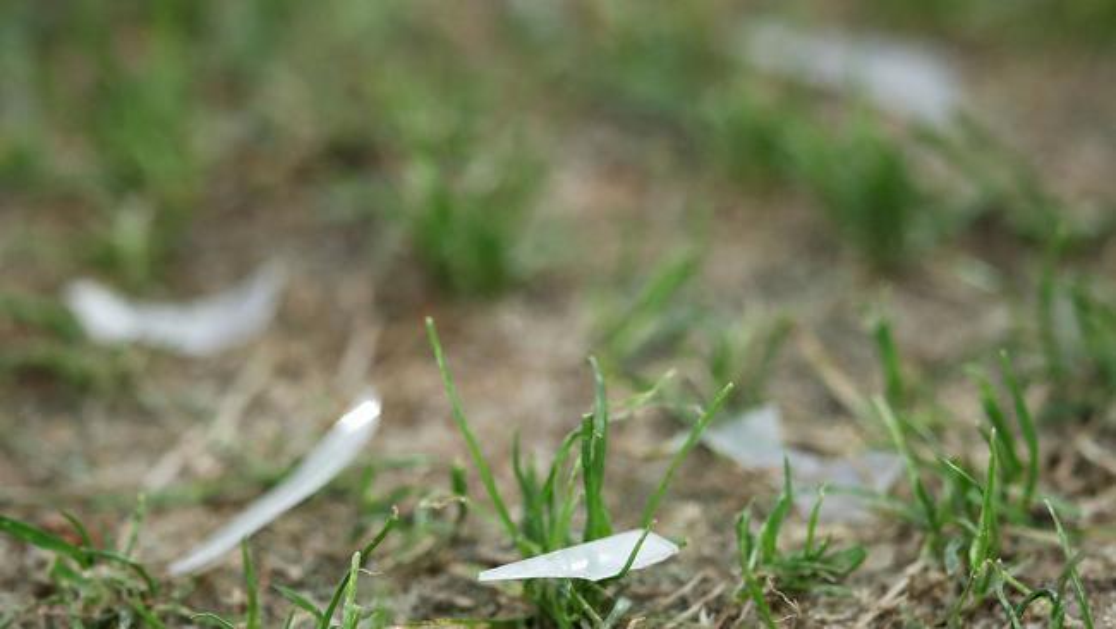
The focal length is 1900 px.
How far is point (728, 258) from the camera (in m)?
0.426
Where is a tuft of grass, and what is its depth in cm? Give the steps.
Pixel: (469, 219)
Opposite edges: (473, 296), (478, 146)
Apparent size = sqrt((478 - 473)^2 + (296 - 146)^2) = 150 px
Actual size ≈ 3.2 cm
Distance = focal length * actual size / apparent size = 1900 * 3.2 / 150 = 40.5 cm
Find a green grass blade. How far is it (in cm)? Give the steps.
Pixel: (473, 439)
Opposite edges: (426, 318), (524, 552)
Apparent size = sqrt((524 - 426)^2 + (552 - 318)^2) = 254 px
Actual size ≈ 4.3 cm
Distance = focal length * actual size / apparent size = 1900 * 4.3 / 254 = 32.2 cm
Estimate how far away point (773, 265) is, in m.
0.424
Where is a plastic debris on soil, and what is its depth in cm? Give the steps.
Pixel: (859, 67)
Opposite edges: (744, 36), (960, 95)
Apparent size = sqrt((960 - 744)^2 + (95 - 36)^2) = 224 px
Actual size ≈ 5.8 cm
Distance = focal length * actual size / apparent size = 1900 * 5.8 / 224 = 49.2 cm
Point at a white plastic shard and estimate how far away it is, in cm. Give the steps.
Pixel: (179, 318)
Opposite edges: (78, 320), (273, 311)
Apparent size = sqrt((273 - 78)^2 + (320 - 311)^2) = 195 px
Actual size ≈ 4.2 cm
Distance = focal length * actual size / apparent size = 1900 * 4.2 / 195 = 40.9 cm
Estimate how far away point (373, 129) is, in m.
0.458
